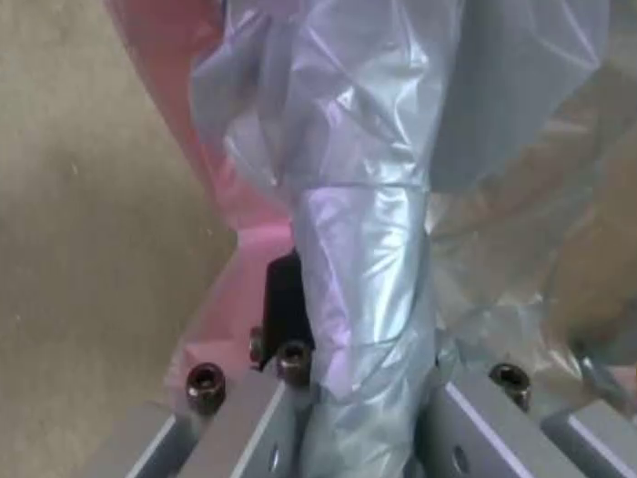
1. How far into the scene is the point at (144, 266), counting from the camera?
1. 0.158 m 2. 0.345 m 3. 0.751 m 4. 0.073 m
2.
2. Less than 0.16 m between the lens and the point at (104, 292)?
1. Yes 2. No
2.
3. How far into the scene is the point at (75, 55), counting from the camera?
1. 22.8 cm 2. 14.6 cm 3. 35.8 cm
3.
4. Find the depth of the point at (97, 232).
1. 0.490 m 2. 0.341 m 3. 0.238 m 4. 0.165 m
2.
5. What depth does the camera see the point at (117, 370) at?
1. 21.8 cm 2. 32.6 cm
2.
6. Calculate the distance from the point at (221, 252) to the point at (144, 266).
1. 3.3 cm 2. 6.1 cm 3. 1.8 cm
2.
